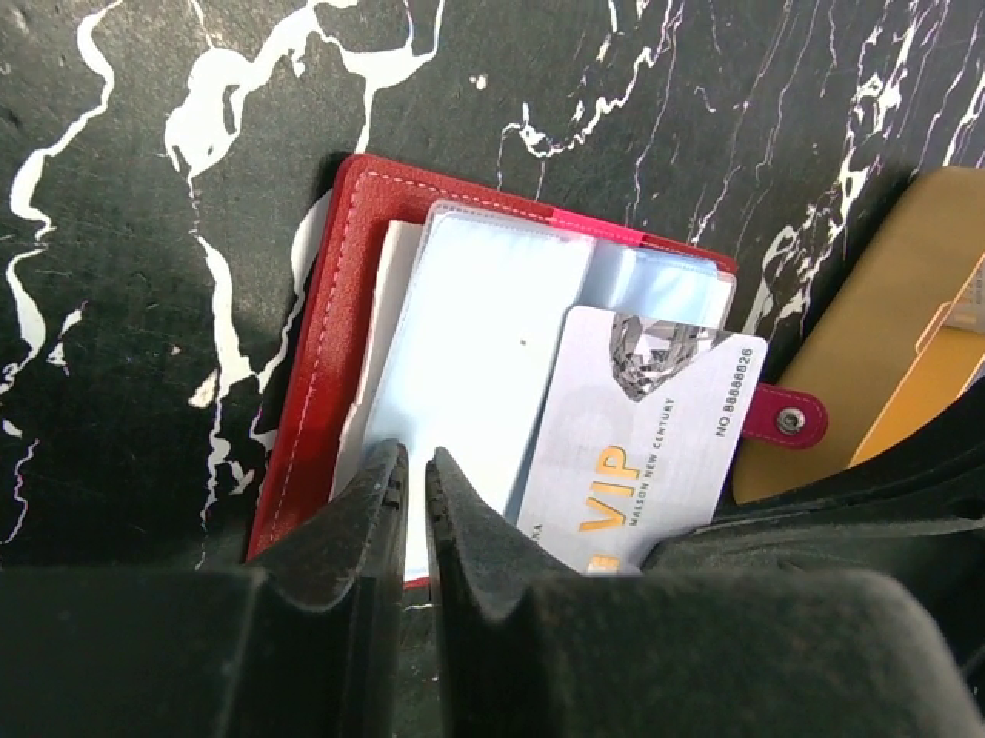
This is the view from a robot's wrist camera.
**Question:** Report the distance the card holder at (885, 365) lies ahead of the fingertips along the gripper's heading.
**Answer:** ~8.4 cm

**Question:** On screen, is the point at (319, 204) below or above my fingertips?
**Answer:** Above

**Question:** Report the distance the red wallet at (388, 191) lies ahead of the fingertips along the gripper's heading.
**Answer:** ~2.7 cm

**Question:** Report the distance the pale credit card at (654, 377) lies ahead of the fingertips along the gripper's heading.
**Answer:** ~2.6 cm

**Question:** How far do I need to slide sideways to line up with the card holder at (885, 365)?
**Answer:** Right 18.1 cm

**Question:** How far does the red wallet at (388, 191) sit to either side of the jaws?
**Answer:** Left 0.4 cm

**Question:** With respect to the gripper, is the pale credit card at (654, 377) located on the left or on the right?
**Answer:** Right

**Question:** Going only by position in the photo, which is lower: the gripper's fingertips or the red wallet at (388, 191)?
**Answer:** The gripper's fingertips

